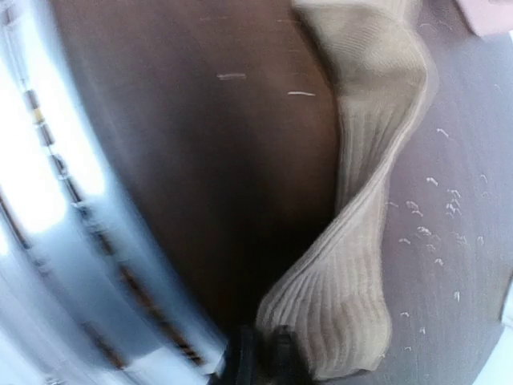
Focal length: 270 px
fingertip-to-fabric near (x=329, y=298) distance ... 3.2 centimetres
